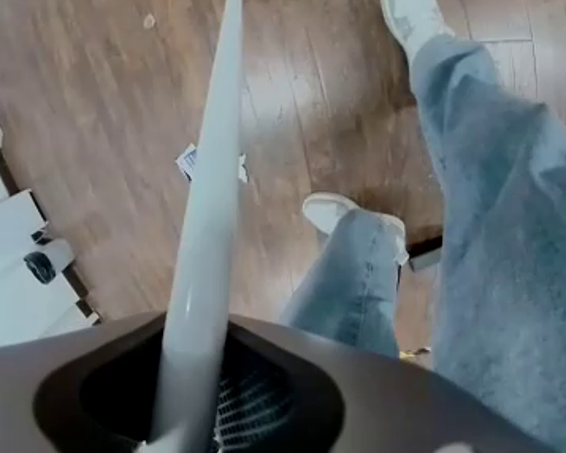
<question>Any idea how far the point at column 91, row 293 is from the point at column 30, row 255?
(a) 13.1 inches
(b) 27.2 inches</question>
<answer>(b)</answer>
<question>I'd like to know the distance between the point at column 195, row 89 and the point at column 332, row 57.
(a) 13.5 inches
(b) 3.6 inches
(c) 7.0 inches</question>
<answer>(a)</answer>
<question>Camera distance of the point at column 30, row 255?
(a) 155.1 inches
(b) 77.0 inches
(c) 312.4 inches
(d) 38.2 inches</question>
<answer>(d)</answer>
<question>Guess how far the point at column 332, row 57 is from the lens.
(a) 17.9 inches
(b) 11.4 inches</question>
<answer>(a)</answer>
